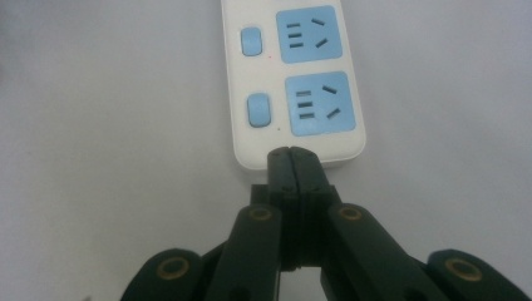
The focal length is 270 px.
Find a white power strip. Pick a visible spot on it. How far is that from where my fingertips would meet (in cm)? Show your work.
Where the fingertips would meet: at (287, 166), depth ≈ 11.2 cm
White power strip: at (294, 100), depth ≈ 14.9 cm
Forward = object depth - fingertip depth = 14.9 - 11.2 = 3.7 cm
Right of the fingertips ≈ 0.7 cm
Down from the fingertips ≈ -3.3 cm
Straight-line distance = √(forward² + right² + down²) = √(3.7² + 0.7² + (-3.3)²) = 5.0 cm
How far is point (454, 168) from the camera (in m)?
0.167
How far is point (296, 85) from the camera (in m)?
0.150
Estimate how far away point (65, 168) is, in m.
0.176
